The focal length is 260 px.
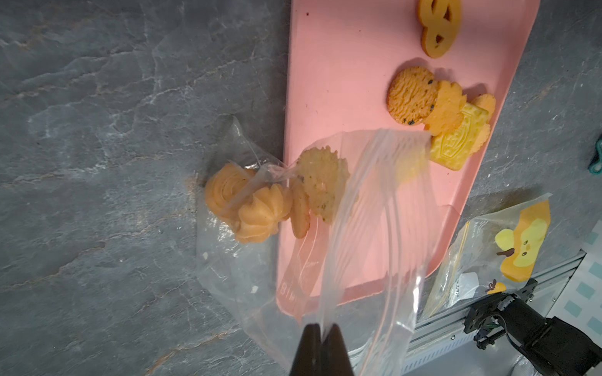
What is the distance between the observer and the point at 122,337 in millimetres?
213

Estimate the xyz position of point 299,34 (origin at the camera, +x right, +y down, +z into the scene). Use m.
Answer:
(0.000, -0.091, 0.165)

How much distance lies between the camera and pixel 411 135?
0.727 ft

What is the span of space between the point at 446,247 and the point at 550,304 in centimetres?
61.3

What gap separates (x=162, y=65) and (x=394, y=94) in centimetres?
15.7

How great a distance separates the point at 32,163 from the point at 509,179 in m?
0.458

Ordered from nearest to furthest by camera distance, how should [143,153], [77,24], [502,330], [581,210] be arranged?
1. [77,24]
2. [143,153]
3. [581,210]
4. [502,330]

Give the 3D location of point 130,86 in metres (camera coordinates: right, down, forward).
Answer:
(-0.093, -0.052, 0.150)

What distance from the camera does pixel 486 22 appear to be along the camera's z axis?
0.688 ft

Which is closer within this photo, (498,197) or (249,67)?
(249,67)

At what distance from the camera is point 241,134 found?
18.1 cm

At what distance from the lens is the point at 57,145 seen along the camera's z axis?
0.150 m

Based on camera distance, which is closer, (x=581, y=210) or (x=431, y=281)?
(x=431, y=281)

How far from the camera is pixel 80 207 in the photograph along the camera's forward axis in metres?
0.166

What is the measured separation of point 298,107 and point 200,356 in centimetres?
23.5

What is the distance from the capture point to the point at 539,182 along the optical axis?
358 millimetres

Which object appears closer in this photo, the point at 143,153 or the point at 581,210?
the point at 143,153

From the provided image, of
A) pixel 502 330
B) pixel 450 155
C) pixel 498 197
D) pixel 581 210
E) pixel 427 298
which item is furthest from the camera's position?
pixel 502 330

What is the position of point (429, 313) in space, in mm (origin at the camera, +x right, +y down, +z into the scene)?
(191, 174, 366)

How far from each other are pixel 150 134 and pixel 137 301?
12.4 cm

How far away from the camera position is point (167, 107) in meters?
0.160

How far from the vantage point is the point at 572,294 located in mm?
615

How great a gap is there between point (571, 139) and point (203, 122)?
0.484 metres
